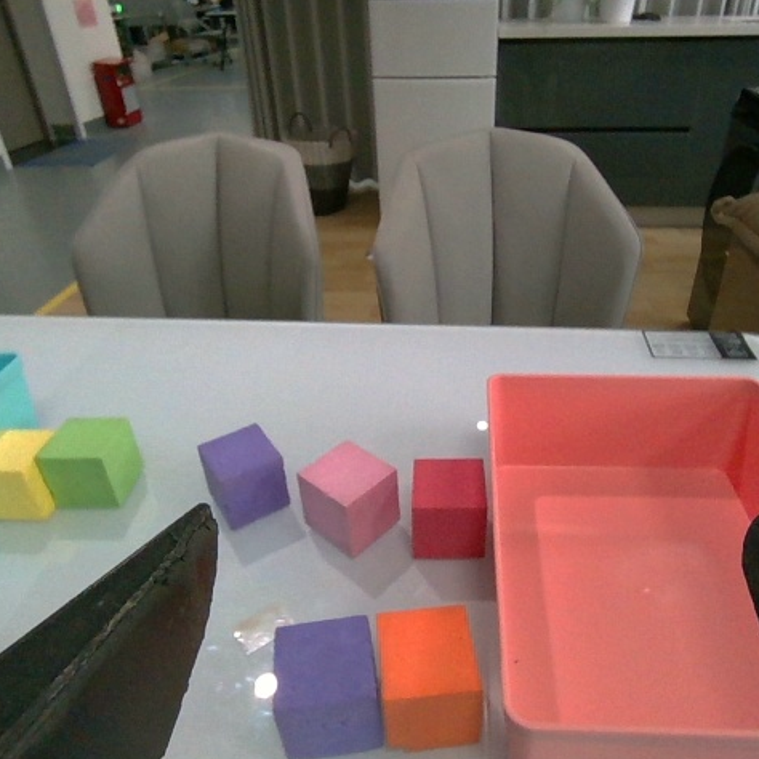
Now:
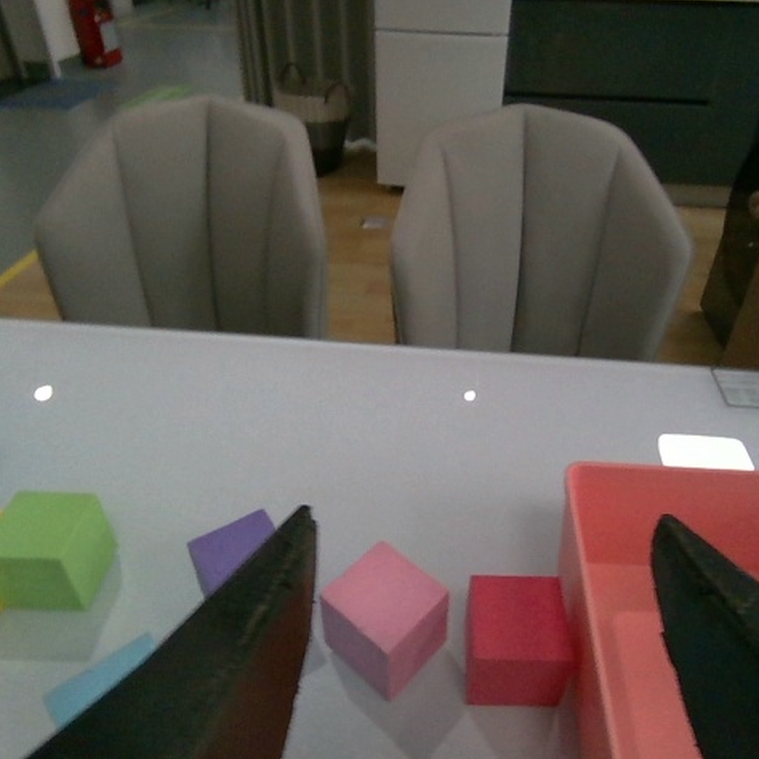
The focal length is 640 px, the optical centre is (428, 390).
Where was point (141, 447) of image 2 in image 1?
[162, 402]
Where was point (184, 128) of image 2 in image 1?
[197, 160]
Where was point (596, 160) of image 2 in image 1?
[552, 170]
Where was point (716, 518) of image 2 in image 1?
[614, 418]
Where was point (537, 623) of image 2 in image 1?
[462, 486]
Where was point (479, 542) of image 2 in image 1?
[432, 455]
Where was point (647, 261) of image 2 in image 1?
[602, 255]
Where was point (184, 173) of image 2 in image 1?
[197, 198]
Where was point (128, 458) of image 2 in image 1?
[152, 409]
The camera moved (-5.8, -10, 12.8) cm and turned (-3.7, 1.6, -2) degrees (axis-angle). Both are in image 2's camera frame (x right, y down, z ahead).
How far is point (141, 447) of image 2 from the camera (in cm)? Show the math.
In image 1: (162, 402)
Lens distortion: small
Without the rotation = (162, 402) rotated by (3.7, -1.6, 2) degrees = (141, 351)
Shift in y = 351 - 447 = -96 px
Pixels from centre = 351 - 390 = -39 px
Depth = (focal length * move down - pixels from centre * move ahead) / shift = (640 * (-10) - (-39) * 12.8) / (-96) = (-6400 - (-499.2)) / (-96) = -5900.8 / (-96) = 61.5 cm
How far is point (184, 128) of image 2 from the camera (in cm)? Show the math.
In image 1: (197, 160)
Lens distortion: small
Without the rotation = (197, 160) rotated by (3.7, -1.6, 2) degrees = (179, 101)
Shift in y = 101 - 128 = -27 px
Pixels from centre = 101 - 390 = -289 px
Depth = (focal length * move down - pixels from centre * move ahead) / shift = (640 * (-10) - (-289) * 12.8) / (-27) = (-6400 - (-3699.2)) / (-27) = -2700.8 / (-27) = 100.0 cm
